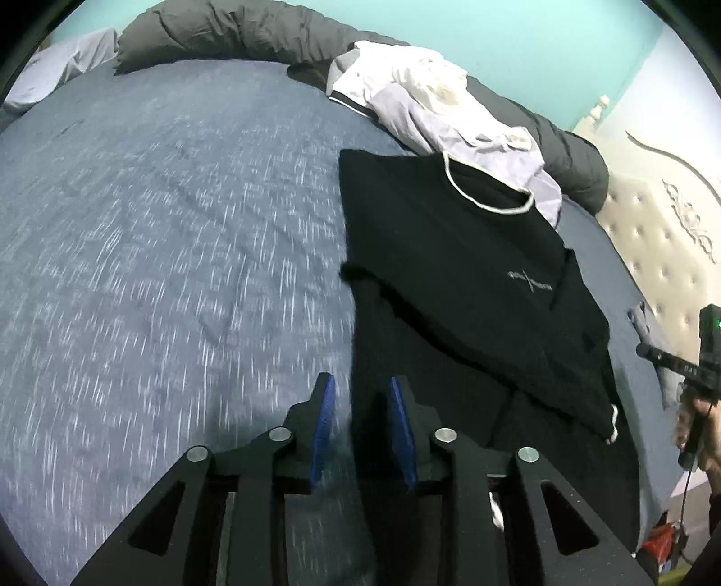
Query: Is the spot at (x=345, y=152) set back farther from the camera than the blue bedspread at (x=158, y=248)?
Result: Yep
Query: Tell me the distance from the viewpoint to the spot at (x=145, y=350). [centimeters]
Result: 11.8 cm
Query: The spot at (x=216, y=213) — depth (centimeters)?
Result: 18.3 cm
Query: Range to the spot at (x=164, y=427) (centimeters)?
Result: 10.6 cm
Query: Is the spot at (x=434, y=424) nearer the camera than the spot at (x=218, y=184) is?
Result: Yep
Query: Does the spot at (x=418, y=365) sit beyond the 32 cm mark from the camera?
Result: Nope
